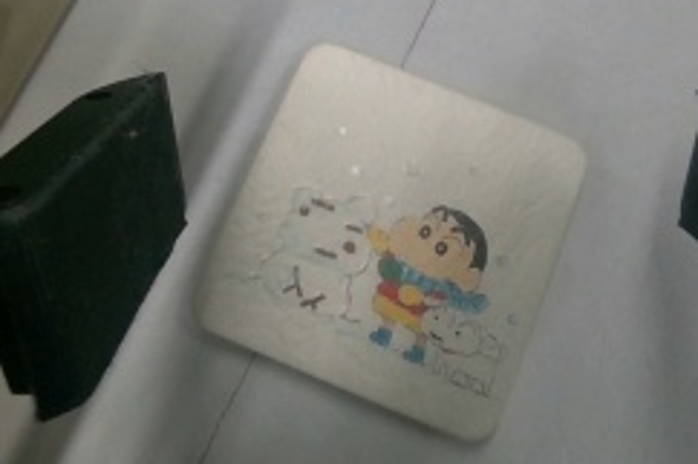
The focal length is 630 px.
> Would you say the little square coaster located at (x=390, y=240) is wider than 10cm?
no
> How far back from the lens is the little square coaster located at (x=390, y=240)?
roughly 11.5cm
